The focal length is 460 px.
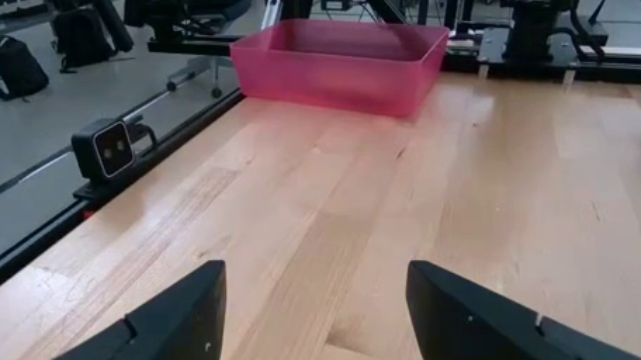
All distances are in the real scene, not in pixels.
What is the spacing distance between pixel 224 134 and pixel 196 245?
203 mm

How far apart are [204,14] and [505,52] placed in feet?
8.39

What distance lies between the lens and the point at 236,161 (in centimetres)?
45.8

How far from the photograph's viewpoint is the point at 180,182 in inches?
16.60

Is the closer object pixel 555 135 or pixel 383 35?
pixel 555 135

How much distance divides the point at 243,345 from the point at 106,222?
0.18 m

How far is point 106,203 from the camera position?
39.5cm

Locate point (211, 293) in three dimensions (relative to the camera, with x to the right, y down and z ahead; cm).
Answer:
(-2.1, 2.1, 8.4)

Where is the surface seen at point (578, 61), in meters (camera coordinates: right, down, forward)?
(0.345, -0.159, 0.652)

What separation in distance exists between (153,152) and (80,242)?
0.14 metres

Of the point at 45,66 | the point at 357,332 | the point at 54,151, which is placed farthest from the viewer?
the point at 45,66

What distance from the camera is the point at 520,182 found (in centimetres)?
42.1

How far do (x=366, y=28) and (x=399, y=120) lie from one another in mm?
220

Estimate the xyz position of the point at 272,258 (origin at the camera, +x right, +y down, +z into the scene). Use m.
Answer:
(-0.036, 0.057, 0.328)

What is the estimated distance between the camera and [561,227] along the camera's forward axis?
0.36 metres

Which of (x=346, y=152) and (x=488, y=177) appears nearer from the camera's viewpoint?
(x=488, y=177)

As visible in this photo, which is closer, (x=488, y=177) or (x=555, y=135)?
(x=488, y=177)

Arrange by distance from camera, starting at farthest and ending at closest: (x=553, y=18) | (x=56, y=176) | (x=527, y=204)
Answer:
(x=56, y=176) > (x=553, y=18) > (x=527, y=204)

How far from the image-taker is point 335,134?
20.16 inches

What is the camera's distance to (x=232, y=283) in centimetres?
30.4

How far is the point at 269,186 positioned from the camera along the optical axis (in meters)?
0.42

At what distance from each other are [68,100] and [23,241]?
10.507 ft

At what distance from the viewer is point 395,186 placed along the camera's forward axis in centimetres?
41.5
